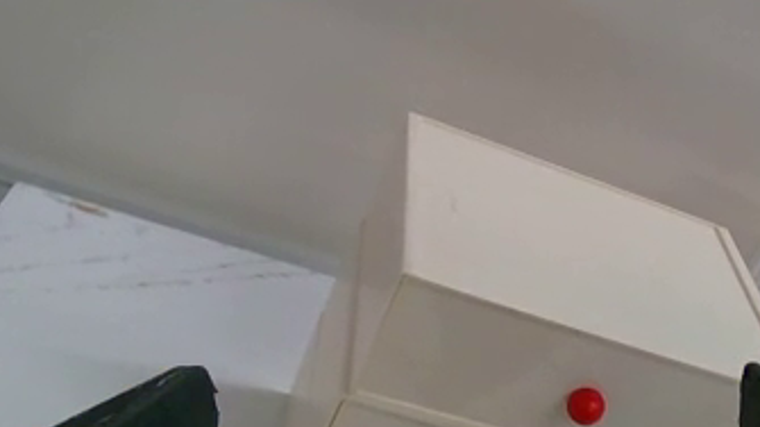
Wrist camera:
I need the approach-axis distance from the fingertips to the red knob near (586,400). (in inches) 5.9 inches forward.
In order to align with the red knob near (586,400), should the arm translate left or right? Right, I think.
